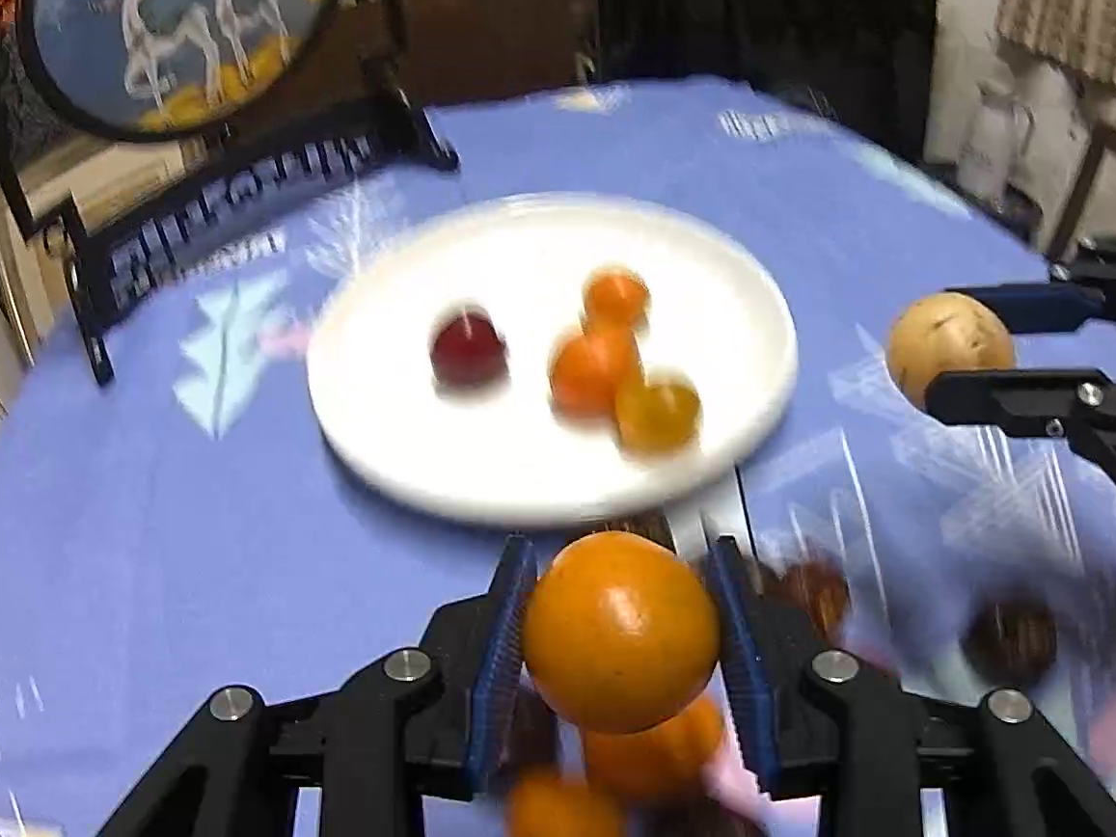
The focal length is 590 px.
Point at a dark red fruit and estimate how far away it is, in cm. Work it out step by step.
Pixel: (469, 355)
Edges: (455, 316), (478, 385)
Apparent size = √((478 − 455)² + (385 − 316)²) = 73 px
Physical size ≈ 3.6 cm
Depth = focal length × physical size / apparent size = 590 × 3.6 / 73 = 29.1 cm
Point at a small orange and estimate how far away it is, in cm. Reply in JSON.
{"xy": [565, 829], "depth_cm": 13.9}
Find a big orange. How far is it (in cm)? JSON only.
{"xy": [645, 769], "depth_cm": 14.9}
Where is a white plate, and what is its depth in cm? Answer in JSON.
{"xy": [490, 455], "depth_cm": 27.0}
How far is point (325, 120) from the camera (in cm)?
46.2
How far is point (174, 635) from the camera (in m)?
0.20
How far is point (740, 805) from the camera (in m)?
0.17
